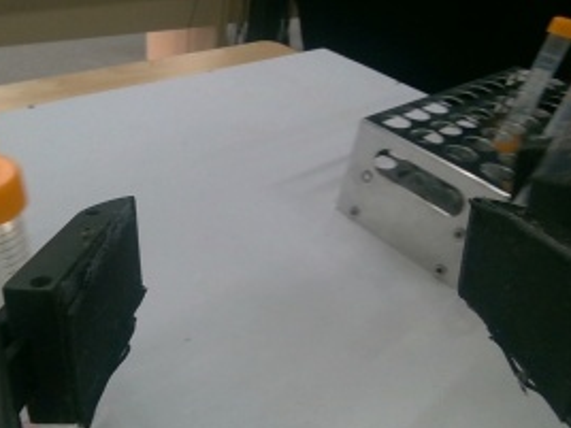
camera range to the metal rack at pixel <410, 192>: 29.9cm
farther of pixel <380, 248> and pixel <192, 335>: pixel <380, 248>
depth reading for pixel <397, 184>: 30.3cm
